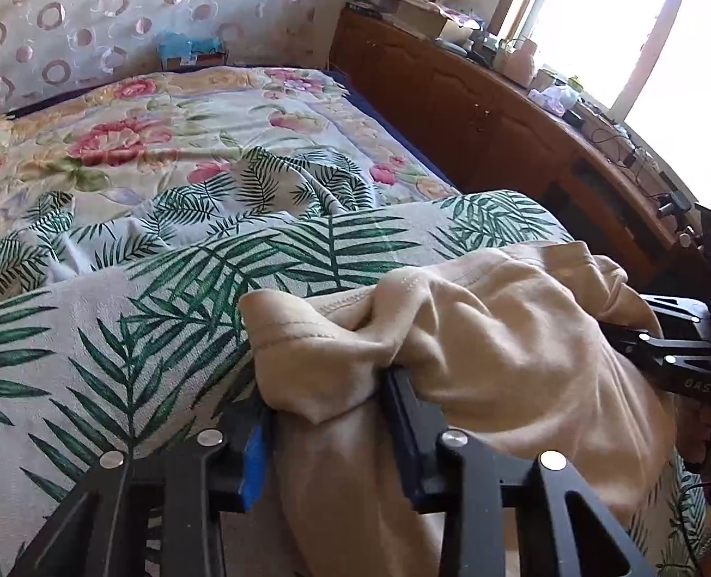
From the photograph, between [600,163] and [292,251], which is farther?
[600,163]

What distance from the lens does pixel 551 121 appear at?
3.010 feet

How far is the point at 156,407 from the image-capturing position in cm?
10.2

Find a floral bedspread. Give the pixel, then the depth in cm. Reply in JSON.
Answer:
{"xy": [134, 124], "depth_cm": 61.7}

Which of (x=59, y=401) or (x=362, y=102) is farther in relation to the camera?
(x=362, y=102)

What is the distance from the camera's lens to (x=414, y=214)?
21.3 centimetres

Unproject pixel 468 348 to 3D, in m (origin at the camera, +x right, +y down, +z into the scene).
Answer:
(0.042, 0.022, 0.119)

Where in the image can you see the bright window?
(630, 26)

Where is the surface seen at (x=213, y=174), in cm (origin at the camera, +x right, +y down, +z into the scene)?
(-25.8, -21.2, 55.5)

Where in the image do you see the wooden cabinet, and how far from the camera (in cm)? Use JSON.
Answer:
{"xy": [477, 92], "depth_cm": 109.9}

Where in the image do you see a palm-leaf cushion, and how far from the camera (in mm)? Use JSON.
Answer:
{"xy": [85, 342], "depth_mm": 103}

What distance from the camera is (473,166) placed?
123.8 cm

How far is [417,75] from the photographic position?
4.174ft

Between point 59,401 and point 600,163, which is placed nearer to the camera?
point 59,401

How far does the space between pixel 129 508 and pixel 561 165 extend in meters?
1.275

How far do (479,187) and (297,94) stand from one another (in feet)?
2.560

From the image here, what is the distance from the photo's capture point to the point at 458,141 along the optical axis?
49.24 inches

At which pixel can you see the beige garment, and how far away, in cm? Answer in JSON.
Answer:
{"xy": [493, 342], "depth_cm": 12.0}

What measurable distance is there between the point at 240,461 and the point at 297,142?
0.773 metres

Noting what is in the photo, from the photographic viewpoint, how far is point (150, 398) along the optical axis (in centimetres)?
10.3

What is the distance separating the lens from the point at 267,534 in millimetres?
89

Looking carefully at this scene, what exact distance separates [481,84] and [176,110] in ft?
3.540
